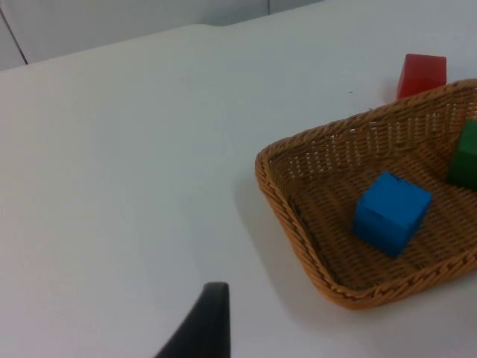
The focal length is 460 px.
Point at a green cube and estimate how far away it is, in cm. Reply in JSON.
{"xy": [463, 169], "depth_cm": 46.7}
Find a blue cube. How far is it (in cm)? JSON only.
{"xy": [390, 214], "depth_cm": 40.9}
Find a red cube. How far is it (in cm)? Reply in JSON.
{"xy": [422, 74], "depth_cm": 55.1}
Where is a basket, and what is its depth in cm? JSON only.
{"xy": [315, 173], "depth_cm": 49.7}
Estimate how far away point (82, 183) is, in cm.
53.9
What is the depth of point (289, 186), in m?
0.49
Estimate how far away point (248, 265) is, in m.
0.45
